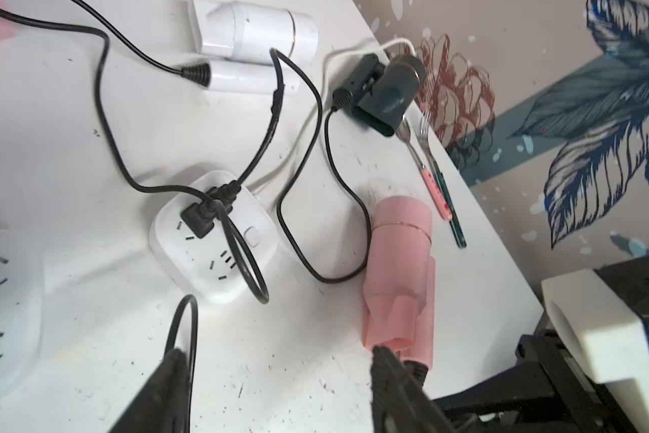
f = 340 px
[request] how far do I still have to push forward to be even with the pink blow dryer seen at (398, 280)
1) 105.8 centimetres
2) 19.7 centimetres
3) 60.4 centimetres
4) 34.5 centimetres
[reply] 2
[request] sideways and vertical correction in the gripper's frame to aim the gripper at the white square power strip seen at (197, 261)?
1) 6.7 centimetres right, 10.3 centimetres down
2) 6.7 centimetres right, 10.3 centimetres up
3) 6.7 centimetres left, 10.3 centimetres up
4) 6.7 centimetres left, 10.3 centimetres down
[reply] 4
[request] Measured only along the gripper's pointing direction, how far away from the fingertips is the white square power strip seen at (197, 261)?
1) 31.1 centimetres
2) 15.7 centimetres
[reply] 2
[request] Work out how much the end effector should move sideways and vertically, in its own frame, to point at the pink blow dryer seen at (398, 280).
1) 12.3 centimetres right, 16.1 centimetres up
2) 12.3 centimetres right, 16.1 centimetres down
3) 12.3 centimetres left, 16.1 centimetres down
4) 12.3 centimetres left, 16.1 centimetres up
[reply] 2
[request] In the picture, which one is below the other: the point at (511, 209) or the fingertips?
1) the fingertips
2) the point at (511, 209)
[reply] 1
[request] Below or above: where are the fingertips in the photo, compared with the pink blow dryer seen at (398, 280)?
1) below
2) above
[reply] 1
